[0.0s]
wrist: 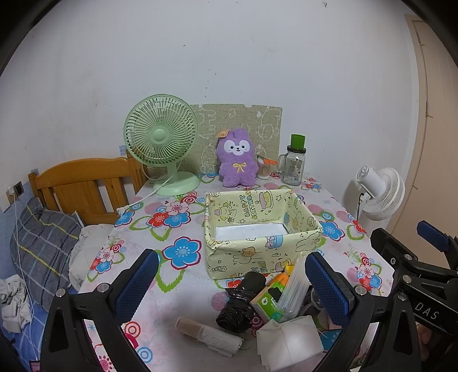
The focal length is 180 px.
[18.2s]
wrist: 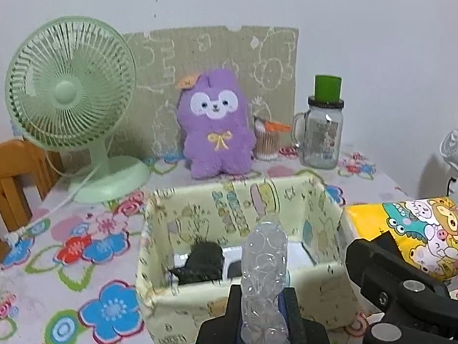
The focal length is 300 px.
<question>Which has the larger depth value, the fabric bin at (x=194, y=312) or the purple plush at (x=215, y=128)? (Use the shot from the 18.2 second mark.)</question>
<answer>The purple plush</answer>
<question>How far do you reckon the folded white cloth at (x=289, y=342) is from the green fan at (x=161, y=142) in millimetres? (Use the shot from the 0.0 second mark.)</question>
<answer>510 millimetres</answer>
